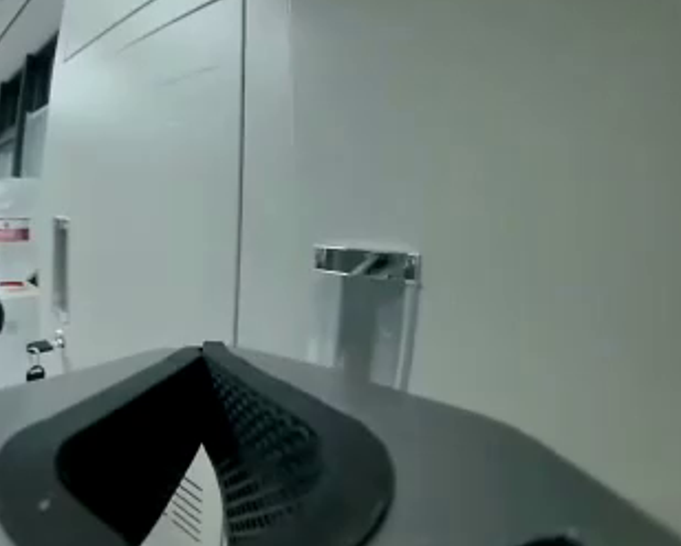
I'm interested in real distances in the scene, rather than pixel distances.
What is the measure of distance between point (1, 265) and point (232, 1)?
1.488 metres

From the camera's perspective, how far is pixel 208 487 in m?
0.195

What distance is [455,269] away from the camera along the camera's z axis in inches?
5.22

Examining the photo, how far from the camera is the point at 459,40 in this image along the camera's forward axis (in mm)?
115

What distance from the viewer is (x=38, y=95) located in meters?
1.631

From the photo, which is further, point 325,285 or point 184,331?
point 184,331

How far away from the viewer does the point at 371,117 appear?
0.132 metres

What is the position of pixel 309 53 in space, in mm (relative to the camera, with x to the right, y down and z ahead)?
(-8, -100, 135)

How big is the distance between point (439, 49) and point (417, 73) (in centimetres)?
1.3

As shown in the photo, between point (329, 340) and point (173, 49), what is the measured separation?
19.8cm

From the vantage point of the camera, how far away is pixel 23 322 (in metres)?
0.987

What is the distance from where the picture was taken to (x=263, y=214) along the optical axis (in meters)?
0.157

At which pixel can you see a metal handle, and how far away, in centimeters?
(362, 302), 14.7 centimeters

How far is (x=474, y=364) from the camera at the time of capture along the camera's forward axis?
13.5 centimetres

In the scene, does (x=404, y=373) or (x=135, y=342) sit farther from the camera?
(x=135, y=342)

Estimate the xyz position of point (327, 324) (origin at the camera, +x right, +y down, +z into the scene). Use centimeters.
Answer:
(-0.5, 2.3, 15.5)

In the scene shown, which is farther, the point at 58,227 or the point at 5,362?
the point at 5,362

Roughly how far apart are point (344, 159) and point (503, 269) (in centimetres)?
7.4
